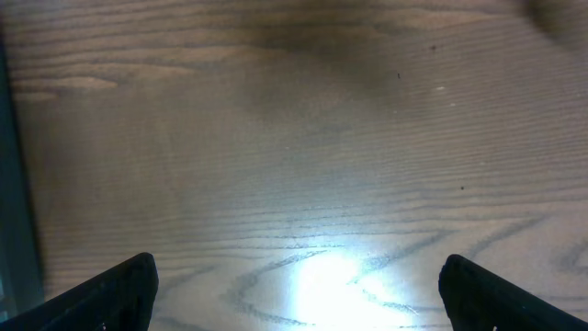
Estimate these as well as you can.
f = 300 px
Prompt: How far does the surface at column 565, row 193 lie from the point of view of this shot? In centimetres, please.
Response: 26.2 cm.

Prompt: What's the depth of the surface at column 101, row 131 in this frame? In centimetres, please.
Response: 28.0 cm from the camera.

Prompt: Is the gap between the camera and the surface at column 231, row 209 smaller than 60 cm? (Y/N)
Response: Y

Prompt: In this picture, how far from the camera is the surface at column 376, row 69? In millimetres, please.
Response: It's roughly 264 mm from the lens.

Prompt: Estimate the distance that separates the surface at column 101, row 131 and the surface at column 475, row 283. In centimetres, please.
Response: Straight line: 31.4 cm.

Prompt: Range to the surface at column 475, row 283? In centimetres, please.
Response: I'd say 7.8 cm.

